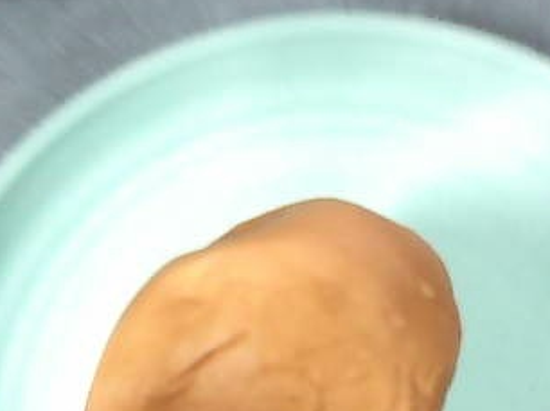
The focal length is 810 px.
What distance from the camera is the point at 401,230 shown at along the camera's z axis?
12.1 centimetres

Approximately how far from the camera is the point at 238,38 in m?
0.19

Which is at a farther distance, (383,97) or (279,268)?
(383,97)

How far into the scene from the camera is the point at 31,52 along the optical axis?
224 mm

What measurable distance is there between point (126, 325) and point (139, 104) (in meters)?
0.10

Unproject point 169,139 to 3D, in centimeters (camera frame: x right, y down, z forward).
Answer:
(-2.6, -1.6, 20.1)

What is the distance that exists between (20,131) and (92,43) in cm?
3.1

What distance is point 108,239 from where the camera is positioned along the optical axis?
7.91 inches

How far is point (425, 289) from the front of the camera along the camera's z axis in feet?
0.37

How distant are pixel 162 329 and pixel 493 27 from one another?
144mm

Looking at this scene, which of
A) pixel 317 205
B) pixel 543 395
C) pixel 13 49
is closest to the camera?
pixel 317 205

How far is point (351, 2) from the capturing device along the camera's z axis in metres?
0.22

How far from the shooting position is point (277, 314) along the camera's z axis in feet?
0.34

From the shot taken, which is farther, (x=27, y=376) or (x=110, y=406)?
(x=27, y=376)

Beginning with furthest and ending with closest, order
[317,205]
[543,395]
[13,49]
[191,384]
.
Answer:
[13,49] > [543,395] > [317,205] > [191,384]

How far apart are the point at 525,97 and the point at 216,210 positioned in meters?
0.08

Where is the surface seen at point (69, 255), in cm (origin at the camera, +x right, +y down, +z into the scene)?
(-5.1, 1.2, 19.9)

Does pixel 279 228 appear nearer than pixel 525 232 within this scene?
Yes

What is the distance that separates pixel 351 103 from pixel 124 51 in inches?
2.55

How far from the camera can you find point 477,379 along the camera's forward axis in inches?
7.66

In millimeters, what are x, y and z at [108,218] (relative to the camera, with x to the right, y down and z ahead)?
(-41, 3, 201)

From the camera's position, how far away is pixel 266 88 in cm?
20.0
